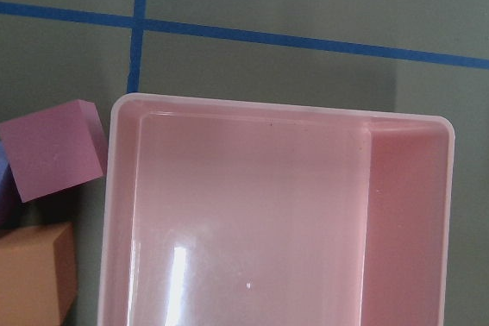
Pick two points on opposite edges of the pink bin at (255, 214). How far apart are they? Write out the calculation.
True size ~ 25.0 cm
Opposite edges: (105, 208), (448, 230)
Size in pixels = sqrt((448 - 105)**2 + (230 - 208)**2) = 344 px
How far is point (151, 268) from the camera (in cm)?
36.1
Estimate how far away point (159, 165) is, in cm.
36.1
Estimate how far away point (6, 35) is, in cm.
34.2
